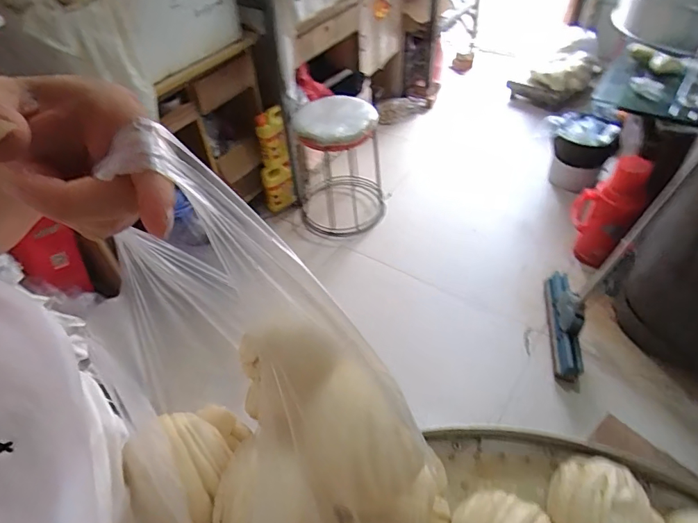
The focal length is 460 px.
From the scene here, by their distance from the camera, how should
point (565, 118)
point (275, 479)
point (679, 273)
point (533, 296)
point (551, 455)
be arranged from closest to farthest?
point (275, 479)
point (551, 455)
point (679, 273)
point (533, 296)
point (565, 118)

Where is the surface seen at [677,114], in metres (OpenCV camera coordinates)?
(0.984, -0.442, 1.393)

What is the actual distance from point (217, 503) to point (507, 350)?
1.320 metres

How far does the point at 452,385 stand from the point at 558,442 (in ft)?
3.762

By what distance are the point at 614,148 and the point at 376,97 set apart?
108.3 cm

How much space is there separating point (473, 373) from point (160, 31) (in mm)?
1419

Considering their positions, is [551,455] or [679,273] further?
[679,273]

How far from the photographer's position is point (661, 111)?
55.82 inches

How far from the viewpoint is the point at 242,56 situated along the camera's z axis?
152.4 cm

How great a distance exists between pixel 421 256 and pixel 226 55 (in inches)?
43.05

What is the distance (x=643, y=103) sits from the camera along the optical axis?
4.811ft

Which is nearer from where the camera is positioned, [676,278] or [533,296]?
[676,278]

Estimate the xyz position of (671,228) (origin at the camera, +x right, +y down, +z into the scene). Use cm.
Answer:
(83.5, -8.5, 121.2)

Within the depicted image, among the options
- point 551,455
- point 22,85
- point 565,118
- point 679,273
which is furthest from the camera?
point 565,118

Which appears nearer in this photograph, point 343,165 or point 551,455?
point 551,455

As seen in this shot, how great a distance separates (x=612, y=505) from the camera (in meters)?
0.406

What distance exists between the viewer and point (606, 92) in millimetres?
1736

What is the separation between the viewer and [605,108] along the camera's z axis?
1.845 m

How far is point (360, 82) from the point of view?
6.680 feet

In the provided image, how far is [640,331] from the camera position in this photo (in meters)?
1.423

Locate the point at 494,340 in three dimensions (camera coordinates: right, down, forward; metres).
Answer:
(0.479, 0.260, 1.536)

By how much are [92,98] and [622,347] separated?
1.501 metres

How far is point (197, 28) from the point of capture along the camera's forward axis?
1361 mm
